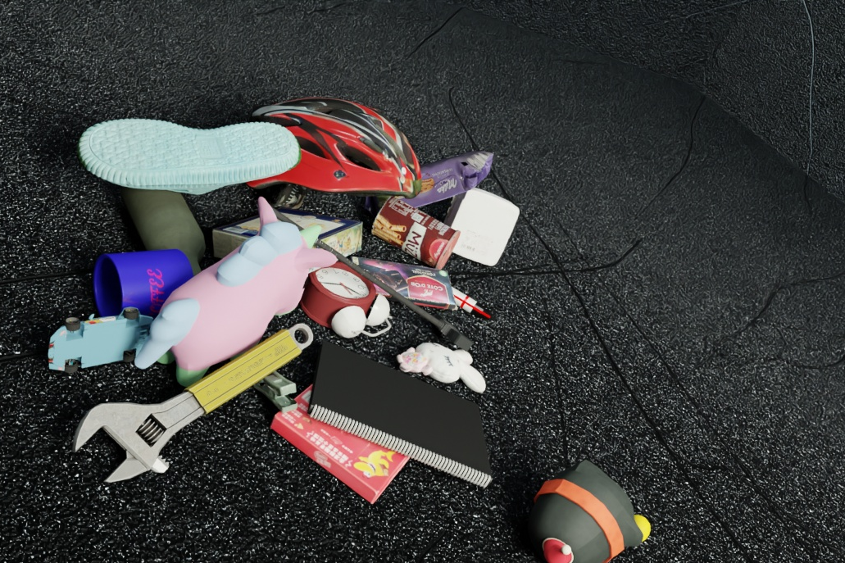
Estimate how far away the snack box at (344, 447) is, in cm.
79.4
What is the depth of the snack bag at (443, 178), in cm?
120.8
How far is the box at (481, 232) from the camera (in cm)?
124.8
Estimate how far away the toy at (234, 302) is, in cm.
79.3
